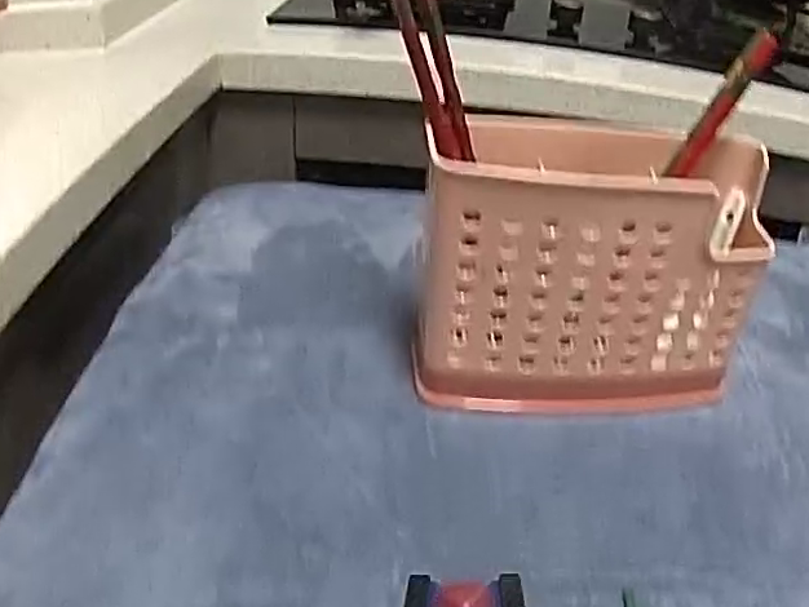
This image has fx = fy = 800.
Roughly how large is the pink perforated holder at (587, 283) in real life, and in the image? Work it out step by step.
Physical size ≈ 15.9 cm
Edges: (587, 411), (606, 126)
Apparent size = √((606 - 587)² + (411 - 126)²) = 286 px
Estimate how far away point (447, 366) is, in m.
0.429
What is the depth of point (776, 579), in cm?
36.9
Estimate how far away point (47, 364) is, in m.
0.509
